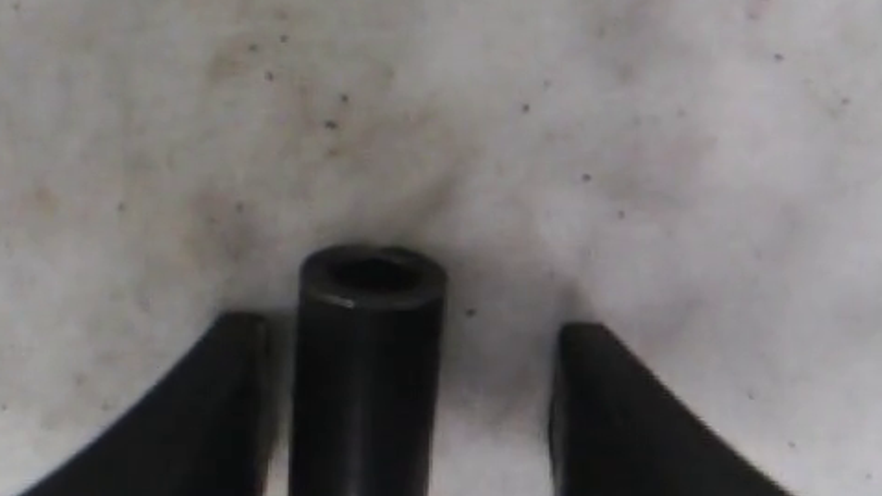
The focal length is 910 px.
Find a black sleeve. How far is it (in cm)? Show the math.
Pixel: (361, 409)
Edges: (293, 398), (435, 407)
Apparent span = √((435 - 293)² + (407 - 398)²) = 142 px
Physical span ≈ 1.6 cm
Depth = focal length · physical span / apparent span = 910 · 1.6 / 142 = 10.3 cm
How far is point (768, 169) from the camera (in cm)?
11.6
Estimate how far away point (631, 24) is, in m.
0.11
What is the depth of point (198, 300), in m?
0.12
